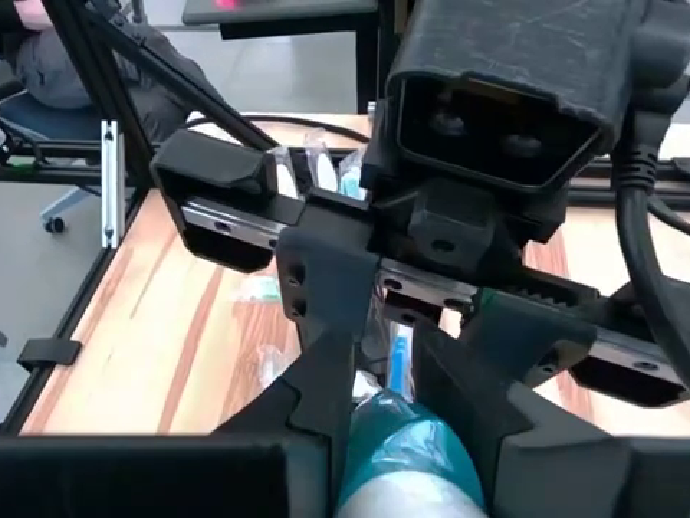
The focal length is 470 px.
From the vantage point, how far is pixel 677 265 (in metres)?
0.516

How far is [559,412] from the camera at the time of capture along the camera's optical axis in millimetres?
66

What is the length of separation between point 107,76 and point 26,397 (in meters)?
0.345

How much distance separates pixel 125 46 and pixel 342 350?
1.672 ft

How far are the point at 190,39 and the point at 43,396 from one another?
2.501 metres

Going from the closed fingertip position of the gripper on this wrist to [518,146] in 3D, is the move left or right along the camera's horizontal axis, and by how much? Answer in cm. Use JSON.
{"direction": "right", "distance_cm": 3.2}

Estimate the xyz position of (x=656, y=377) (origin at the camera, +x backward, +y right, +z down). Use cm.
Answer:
(-15.6, 10.4, 4.0)

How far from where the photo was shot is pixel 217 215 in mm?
155

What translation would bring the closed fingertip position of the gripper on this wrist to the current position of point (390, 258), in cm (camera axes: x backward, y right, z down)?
(-3.9, 0.5, -1.9)

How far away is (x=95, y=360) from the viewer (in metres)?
0.470

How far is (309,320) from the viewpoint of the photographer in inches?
5.44

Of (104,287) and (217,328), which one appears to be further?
(104,287)

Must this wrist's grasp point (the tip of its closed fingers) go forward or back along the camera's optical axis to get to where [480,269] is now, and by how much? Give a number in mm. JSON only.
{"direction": "forward", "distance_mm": 29}

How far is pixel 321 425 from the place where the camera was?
61 millimetres

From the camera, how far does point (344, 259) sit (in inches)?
4.96

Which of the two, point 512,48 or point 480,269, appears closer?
point 512,48

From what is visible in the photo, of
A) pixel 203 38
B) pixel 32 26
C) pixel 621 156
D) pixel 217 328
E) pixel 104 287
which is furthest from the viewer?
pixel 203 38

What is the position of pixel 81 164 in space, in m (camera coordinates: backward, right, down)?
(-0.651, -0.373, -0.133)

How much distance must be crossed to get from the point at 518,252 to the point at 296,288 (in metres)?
0.066

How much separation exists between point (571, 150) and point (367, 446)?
0.257 feet

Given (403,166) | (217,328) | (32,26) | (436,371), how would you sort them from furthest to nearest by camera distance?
(32,26) > (217,328) > (403,166) > (436,371)

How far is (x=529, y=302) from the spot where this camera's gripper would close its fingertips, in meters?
0.043

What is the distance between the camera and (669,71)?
0.306 feet

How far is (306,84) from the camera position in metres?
2.174

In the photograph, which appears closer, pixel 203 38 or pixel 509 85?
pixel 509 85

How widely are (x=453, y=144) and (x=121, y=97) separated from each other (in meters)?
0.527

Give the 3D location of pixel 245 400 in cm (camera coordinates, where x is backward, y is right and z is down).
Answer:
(-43.8, -9.4, 13.4)
